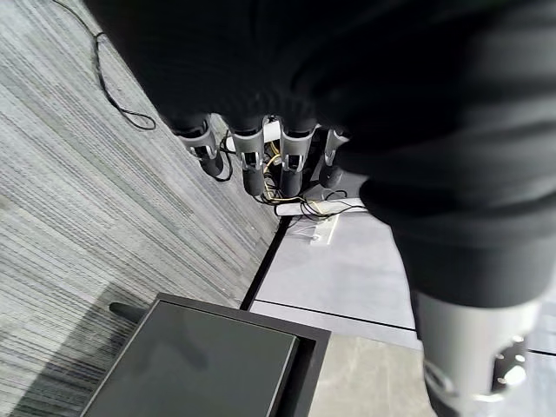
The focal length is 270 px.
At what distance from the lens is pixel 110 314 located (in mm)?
693

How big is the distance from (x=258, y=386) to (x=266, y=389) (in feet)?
0.040

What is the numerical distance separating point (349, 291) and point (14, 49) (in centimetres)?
98.5

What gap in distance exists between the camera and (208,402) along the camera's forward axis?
0.359 m

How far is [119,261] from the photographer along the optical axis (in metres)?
0.708

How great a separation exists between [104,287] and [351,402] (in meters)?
0.650

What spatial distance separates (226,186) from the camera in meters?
0.984

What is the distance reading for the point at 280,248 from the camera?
1.089 metres

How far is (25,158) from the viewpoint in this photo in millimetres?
551

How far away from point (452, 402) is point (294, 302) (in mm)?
851

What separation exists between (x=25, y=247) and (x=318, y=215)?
86.7cm

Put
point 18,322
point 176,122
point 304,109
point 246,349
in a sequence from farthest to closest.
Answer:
point 18,322
point 246,349
point 176,122
point 304,109

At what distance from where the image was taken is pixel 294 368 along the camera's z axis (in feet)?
1.132

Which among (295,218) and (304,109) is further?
(295,218)

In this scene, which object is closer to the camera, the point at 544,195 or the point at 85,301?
the point at 544,195

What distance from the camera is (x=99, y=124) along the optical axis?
2.153ft

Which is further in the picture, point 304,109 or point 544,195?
point 304,109

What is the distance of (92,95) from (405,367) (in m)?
0.818

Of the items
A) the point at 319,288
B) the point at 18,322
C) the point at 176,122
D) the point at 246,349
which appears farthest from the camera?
the point at 319,288

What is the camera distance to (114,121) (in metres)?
0.681

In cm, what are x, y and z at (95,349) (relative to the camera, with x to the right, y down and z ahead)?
(-46.1, 30.2, 66.6)

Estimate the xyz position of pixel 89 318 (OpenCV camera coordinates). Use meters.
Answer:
(-0.467, 0.221, 0.654)

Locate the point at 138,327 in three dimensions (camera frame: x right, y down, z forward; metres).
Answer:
(-0.275, 0.193, 0.516)
